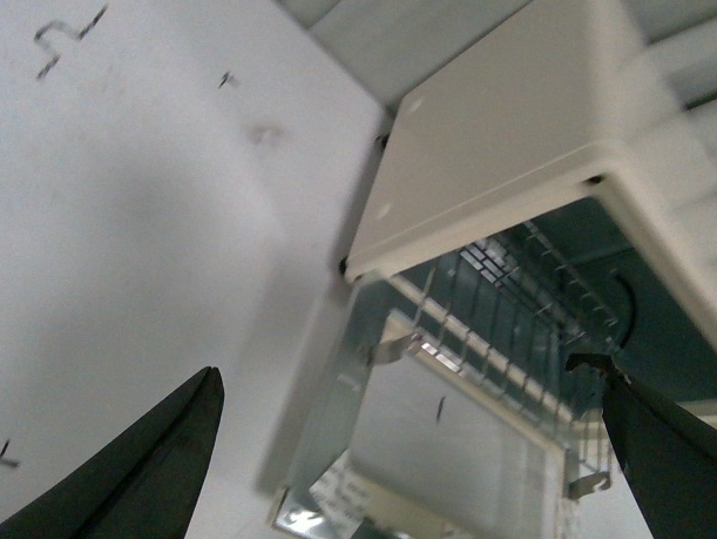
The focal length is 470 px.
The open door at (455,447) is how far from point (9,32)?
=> Around 38.0 cm, point to point.
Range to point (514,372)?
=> About 36.2 cm.
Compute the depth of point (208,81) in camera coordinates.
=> I'd estimate 32.3 cm.
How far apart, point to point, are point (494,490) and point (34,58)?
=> It's about 41.9 cm.
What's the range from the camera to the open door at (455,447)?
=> The open door at (455,447) sits about 35.2 cm away.
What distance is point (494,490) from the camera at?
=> 36.7 cm, roughly.
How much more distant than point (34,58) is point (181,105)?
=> It's 5.3 cm deeper.
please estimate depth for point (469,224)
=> It's roughly 24.2 cm from the lens.
